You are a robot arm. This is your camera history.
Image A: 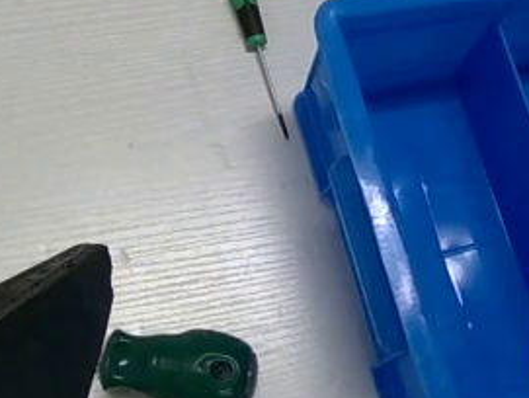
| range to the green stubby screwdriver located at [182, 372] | 304 millimetres |
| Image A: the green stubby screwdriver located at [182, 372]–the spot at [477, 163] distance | 177 millimetres |
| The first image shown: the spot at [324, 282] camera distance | 352 millimetres |
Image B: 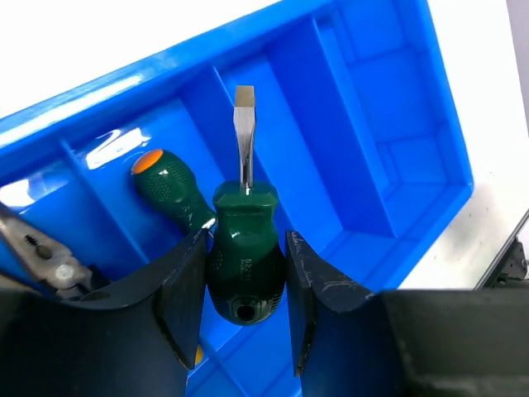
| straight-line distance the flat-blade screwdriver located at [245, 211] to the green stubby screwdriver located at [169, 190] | 76 millimetres |
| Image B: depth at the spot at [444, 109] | 257 millimetres |
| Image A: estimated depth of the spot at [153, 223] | 351 millimetres |
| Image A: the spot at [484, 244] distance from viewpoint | 363 millimetres |
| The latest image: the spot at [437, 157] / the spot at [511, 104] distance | 343 millimetres |
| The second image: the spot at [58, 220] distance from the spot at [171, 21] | 147 millimetres |
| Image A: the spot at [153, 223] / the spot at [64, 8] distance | 115 millimetres |
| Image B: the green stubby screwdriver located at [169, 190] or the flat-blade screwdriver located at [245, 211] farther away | the green stubby screwdriver |
